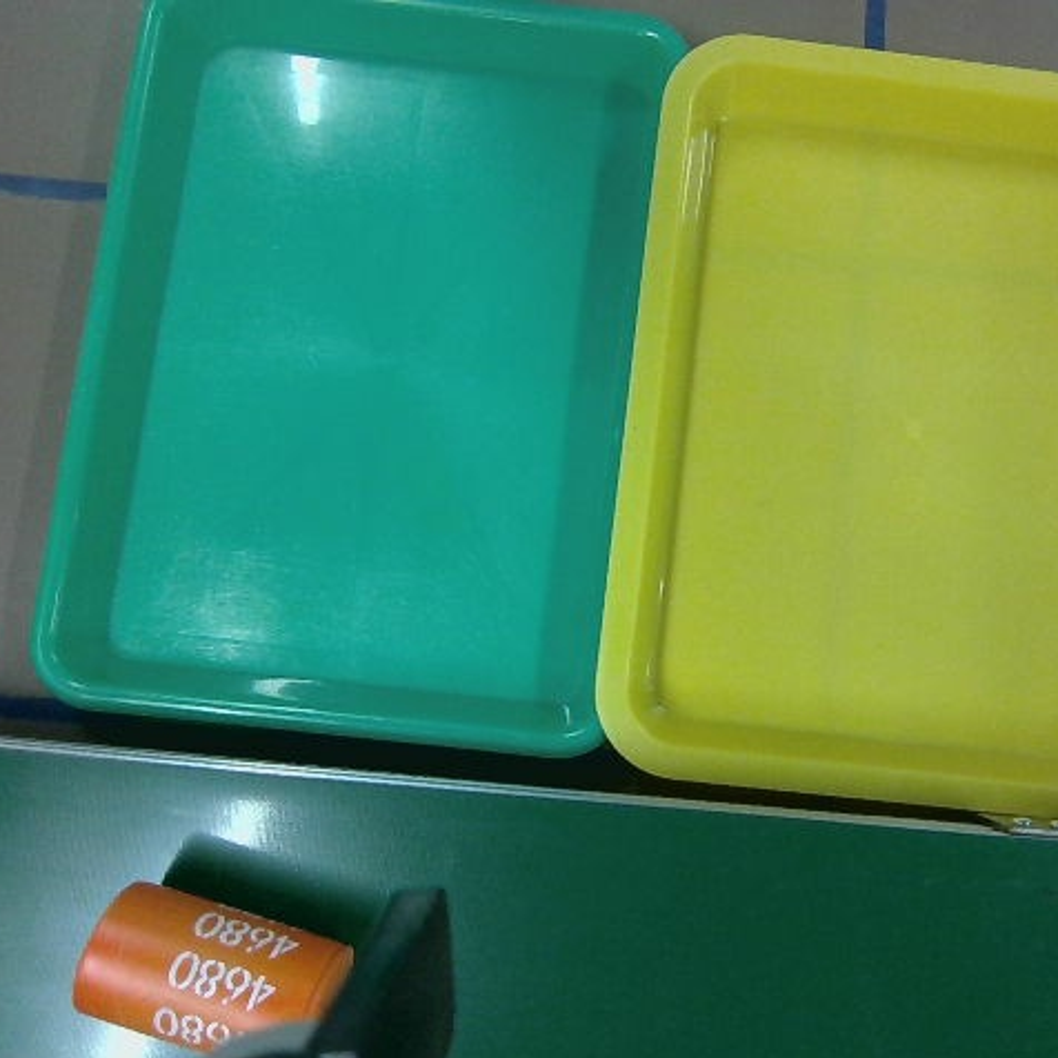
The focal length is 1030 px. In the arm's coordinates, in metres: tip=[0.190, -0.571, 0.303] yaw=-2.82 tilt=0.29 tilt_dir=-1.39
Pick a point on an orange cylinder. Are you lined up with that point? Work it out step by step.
Orange cylinder: pixel (194, 972)
Spot straight below the gripper: (688, 787)
Gap right in the picture ≈ -0.175 m
Gap up in the picture ≈ -0.056 m
Picture right, in the arm's axes = (cos(yaw), sin(yaw)) = (cos(-2.82), sin(-2.82)) = (-0.949, -0.316)
Picture up, in the arm's axes = (-sin(yaw), cos(yaw)) = (0.316, -0.949)
Move = gap right × picture right + gap up × picture up = -0.175 × (-0.949, -0.316) + (-0.056) × (0.316, -0.949) = (0.148, 0.108) m
Goal = tip + move = (0.190, -0.571) + (0.148, 0.108) = (0.338, -0.463) m
Length of the move = √(0.148² + 0.108²) = 0.183 m
Lined up (within 0.02 m)? 0.183 ≥ 0.02, so no
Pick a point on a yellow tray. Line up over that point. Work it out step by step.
Yellow tray: pixel (921, 498)
Spot straight below the gripper: (688, 787)
Gap right in the picture ≈ 0.109 m
Gap up in the picture ≈ 0.125 m
Picture right, in the arm's axes = (cos(yaw), sin(yaw)) = (cos(-2.82), sin(-2.82)) = (-0.949, -0.316)
Picture up, in the arm's axes = (-sin(yaw), cos(yaw)) = (0.316, -0.949)
Move = gap right × picture right + gap up × picture up = 0.109 × (-0.949, -0.316) + 0.125 × (0.316, -0.949) = (-0.064, -0.153) m
Goal = tip + move = (0.190, -0.571) + (-0.064, -0.153) = (0.126, -0.724) m
Length of the move = √((-0.064)² + (-0.153)²) = 0.166 m
Lined up already (within 0.02 m)? 0.166 ≥ 0.02, so no
